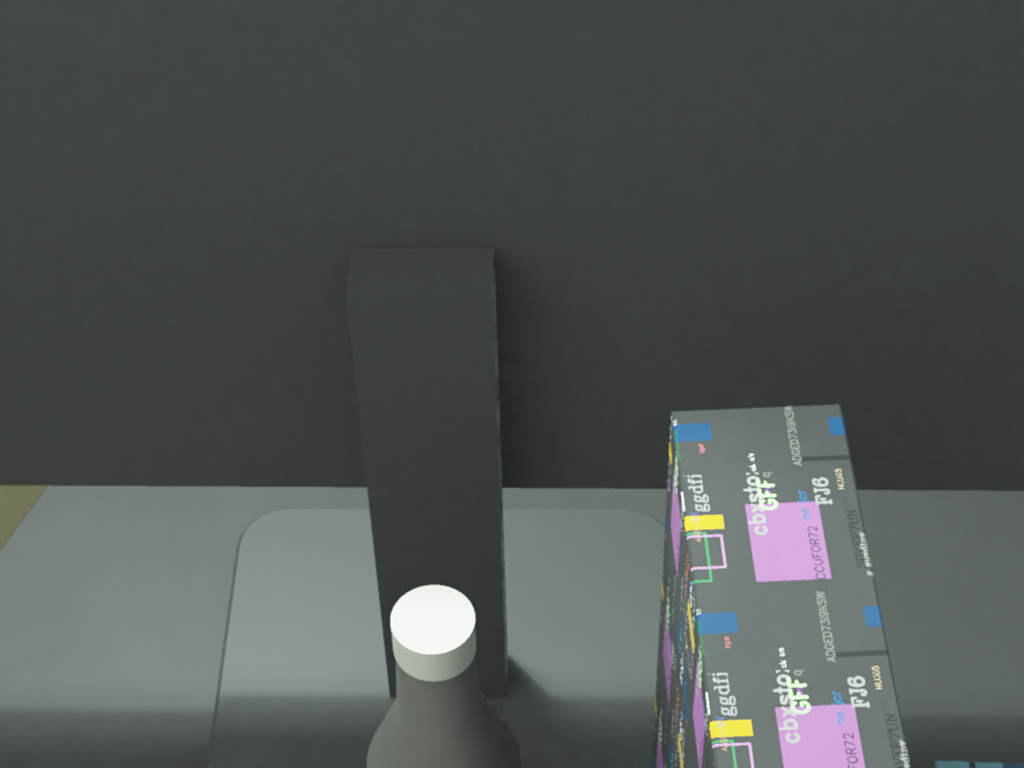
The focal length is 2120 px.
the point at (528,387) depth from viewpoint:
87cm
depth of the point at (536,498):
109cm
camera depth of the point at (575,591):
104cm
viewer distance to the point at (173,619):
104cm
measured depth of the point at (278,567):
105cm
